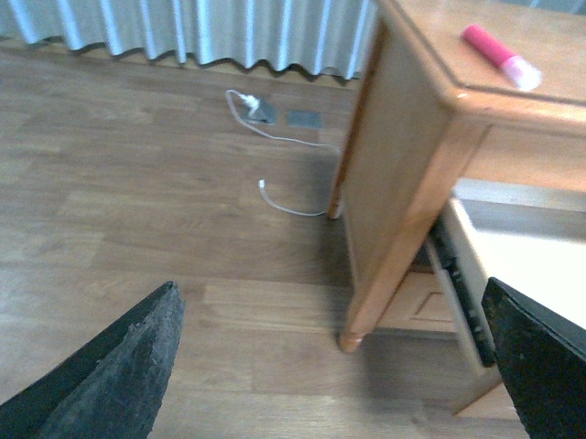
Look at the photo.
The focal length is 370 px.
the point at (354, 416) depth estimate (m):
0.60
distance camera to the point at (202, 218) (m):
0.90
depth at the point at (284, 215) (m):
0.94
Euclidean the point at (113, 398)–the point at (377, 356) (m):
0.68
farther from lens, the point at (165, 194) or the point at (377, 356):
point at (165, 194)
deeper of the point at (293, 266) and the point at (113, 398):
point at (293, 266)
